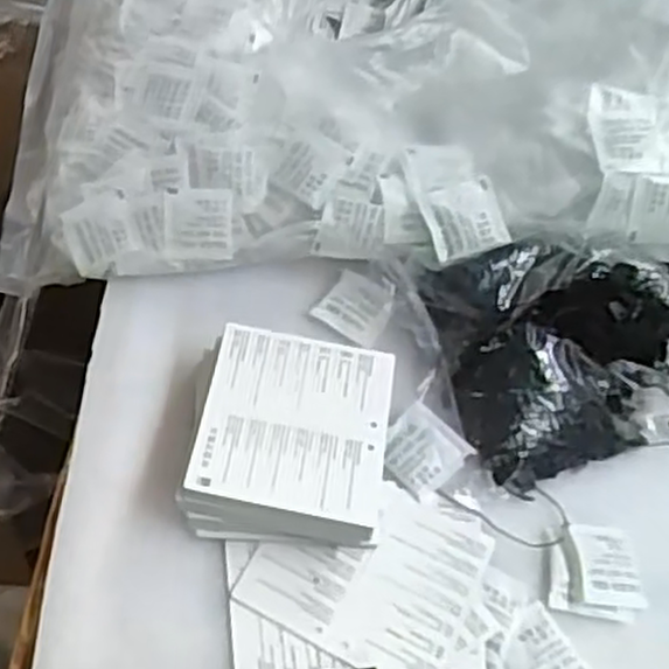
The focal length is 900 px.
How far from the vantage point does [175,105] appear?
0.529m

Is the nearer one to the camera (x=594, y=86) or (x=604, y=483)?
(x=604, y=483)

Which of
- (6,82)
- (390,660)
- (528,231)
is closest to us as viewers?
(390,660)

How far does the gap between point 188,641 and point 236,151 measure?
27.3 centimetres

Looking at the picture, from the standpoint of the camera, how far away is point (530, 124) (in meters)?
0.557

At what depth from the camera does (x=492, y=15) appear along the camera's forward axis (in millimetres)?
626

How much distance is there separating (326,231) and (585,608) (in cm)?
23.5

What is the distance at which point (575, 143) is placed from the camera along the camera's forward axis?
0.553 m

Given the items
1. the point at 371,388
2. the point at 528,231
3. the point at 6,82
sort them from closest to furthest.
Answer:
the point at 371,388, the point at 528,231, the point at 6,82

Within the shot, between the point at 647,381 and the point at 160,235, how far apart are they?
28.1 cm

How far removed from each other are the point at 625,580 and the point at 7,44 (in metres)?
0.779

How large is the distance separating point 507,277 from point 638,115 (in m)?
0.141

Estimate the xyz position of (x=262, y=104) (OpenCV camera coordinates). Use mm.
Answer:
(-44, -139, 538)

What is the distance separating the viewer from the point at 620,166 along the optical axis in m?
0.544

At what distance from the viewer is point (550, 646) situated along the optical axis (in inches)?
17.21

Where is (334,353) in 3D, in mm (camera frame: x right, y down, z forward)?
(-1, 10, 479)

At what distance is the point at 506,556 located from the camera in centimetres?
46.1

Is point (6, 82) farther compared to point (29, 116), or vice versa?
point (6, 82)

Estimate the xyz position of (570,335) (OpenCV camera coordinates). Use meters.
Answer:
(0.123, 0.000, 0.498)

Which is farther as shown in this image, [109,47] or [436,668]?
[109,47]

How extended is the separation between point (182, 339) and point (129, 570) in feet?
0.447

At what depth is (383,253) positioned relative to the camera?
1.746 feet

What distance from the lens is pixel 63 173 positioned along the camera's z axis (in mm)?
546
